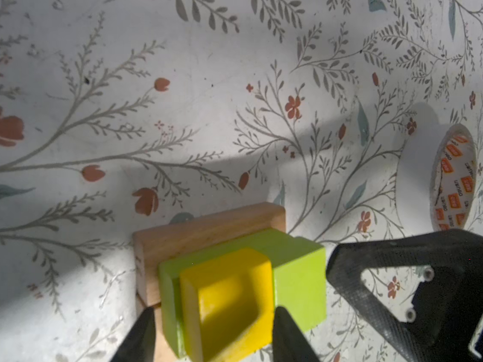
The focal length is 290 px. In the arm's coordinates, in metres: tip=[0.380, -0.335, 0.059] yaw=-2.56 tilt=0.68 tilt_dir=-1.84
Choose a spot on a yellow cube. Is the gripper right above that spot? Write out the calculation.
Yellow cube: at (226, 303)
Going straight down, the gripper lands at: (210, 327)
Error right in the picture ≈ 0.004 m
Error up in the picture ≈ 0.007 m
Picture right, in the arm's axes = (cos(yaw), sin(yaw)) = (cos(-2.56), sin(-2.56)) = (-0.836, -0.549)
Picture up, in the arm's axes = (-sin(yaw), cos(yaw)) = (0.549, -0.836)
Move = error right × picture right + error up × picture up = 0.004 × (-0.836, -0.549) + 0.007 × (0.549, -0.836) = (0.000, -0.008) m
Goal = tip + move = (0.380, -0.335) + (0.000, -0.008) = (0.380, -0.343) m
Distance to move = √(0.000² + (-0.008)²) = 0.008 m
Lined up (within 0.02 m)? 0.008 < 0.02, so yes
